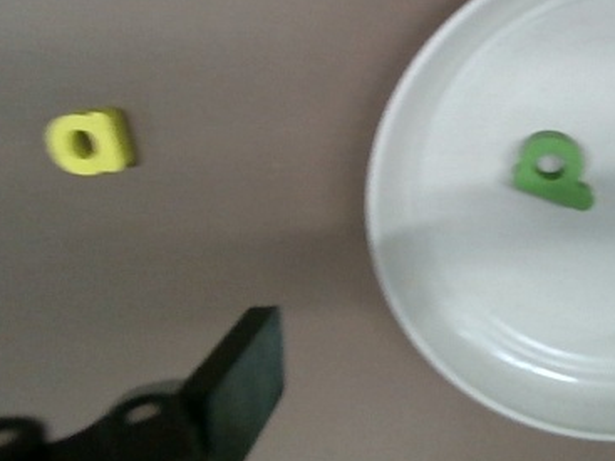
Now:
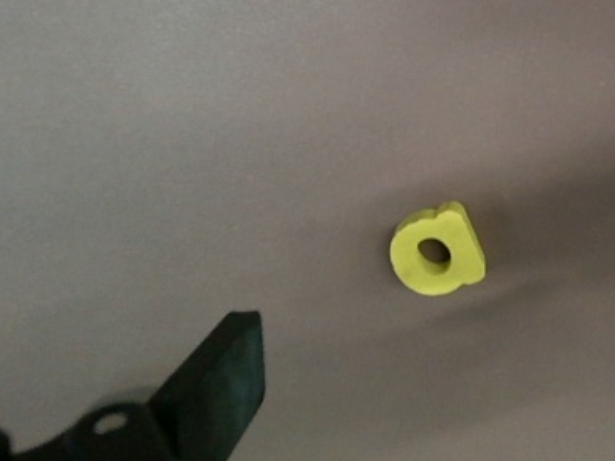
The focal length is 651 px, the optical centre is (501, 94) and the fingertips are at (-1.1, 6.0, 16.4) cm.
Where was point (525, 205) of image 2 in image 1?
[166, 120]
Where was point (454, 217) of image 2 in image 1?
[104, 118]
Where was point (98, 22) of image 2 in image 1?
out of view
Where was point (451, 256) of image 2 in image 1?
[95, 148]
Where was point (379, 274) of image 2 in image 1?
[39, 149]
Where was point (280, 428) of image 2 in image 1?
out of view
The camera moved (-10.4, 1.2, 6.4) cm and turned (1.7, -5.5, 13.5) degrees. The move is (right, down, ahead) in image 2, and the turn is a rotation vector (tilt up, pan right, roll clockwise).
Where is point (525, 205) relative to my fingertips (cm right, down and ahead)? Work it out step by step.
Match in image 1: (166, 120)
Lens distortion: small
With the camera's turn undone = (166, 120) rotated by (-1.7, 5.5, -13.5) degrees = (257, 205)
Shift in x = 257 - 525 = -268 px
Pixels from centre = 257 - 501 = -244 px
Depth = (focal length * move right - pixels from centre * move ahead) / shift = (651 * (-10.4) - (-244) * 6.4) / (-268) = (-6770.4 - (-1561.6)) / (-268) = -5208.8 / (-268) = 19.4 cm
Right of the camera = (x - centre x) * depth / focal length = (525 - 501) * 19.4 / 651 = 0.7 cm
Down from the camera = (y - centre y) * depth / focal length = (205 - 94) * 19.4 / 651 = 3.3 cm
From the fingertips = (right, down, depth) - fingertips = (0.7, 3.3, 19.4) - (-1.1, 6.0, 16.4) = (1.8, -2.7, 3.0) cm
Between the fingers? no
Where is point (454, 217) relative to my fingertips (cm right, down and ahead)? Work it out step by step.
Match in image 1: (104, 118)
Lens distortion: small
With the camera's turn undone = (104, 118) rotated by (-1.7, 5.5, -13.5) degrees = (201, 216)
Shift in x = 201 - 454 = -253 px
Pixels from centre = 201 - 501 = -300 px
Depth = (focal length * move right - pixels from centre * move ahead) / shift = (651 * (-10.4) - (-300) * 6.4) / (-253) = (-6770.4 - (-1920)) / (-253) = -4850.4 / (-253) = 19.2 cm
Right of the camera = (x - centre x) * depth / focal length = (454 - 501) * 19.2 / 651 = -1.4 cm
Down from the camera = (y - centre y) * depth / focal length = (217 - 94) * 19.2 / 651 = 3.6 cm
From the fingertips = (right, down, depth) - fingertips = (-1.4, 3.6, 19.2) - (-1.1, 6.0, 16.4) = (-0.3, -2.4, 2.8) cm
Between the fingers? no
